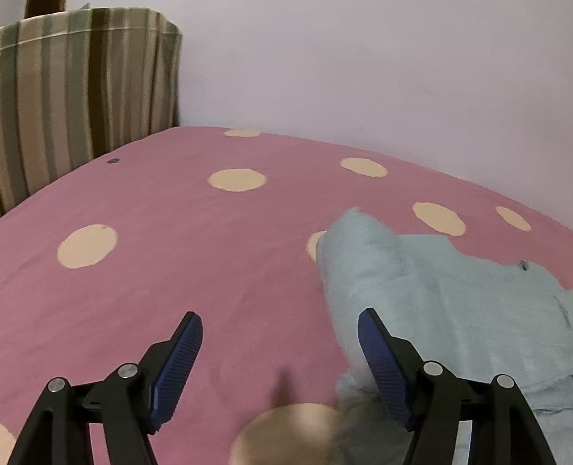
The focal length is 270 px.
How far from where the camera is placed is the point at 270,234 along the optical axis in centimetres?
37.4

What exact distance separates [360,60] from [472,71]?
1.027ft

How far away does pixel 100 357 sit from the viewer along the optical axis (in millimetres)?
191

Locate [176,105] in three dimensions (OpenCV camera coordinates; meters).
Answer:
(-0.411, -0.485, 0.892)

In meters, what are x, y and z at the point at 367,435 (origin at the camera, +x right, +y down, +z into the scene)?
(0.058, 0.139, 0.145)

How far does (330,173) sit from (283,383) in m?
0.451

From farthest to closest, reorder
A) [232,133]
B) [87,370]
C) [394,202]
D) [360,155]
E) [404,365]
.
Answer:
[232,133] > [360,155] > [394,202] > [87,370] > [404,365]

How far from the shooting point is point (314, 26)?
0.603m

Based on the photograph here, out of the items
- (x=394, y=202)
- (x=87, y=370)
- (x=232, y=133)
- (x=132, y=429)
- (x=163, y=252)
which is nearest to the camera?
(x=132, y=429)

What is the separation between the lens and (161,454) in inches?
5.21

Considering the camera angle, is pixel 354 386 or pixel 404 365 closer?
pixel 404 365

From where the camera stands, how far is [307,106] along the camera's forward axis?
74.1 centimetres

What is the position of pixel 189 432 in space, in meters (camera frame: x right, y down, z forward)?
(-0.072, 0.148, 0.154)

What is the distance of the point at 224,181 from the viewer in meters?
0.505

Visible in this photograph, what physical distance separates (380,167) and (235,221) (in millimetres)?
399

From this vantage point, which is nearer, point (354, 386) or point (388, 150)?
point (354, 386)

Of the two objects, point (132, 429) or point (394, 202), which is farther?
point (394, 202)

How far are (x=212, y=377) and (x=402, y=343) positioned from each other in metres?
0.174

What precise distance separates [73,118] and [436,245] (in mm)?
856

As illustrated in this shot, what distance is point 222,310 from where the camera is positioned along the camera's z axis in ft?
0.856

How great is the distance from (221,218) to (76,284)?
0.230 meters

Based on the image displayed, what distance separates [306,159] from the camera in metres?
0.626

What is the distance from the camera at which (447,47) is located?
49.9 centimetres
